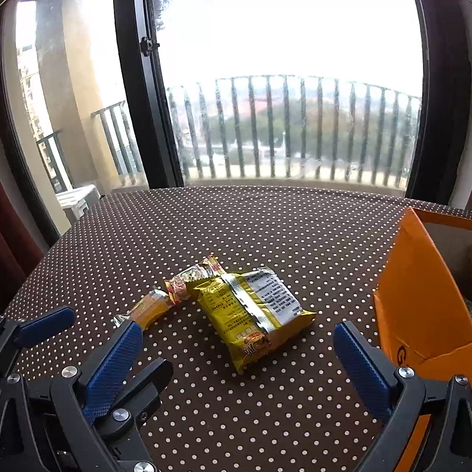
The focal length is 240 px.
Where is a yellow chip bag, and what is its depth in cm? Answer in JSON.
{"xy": [251, 310], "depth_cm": 18.7}
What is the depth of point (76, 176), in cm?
194.6
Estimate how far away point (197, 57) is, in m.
0.401
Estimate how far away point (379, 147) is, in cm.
49.5
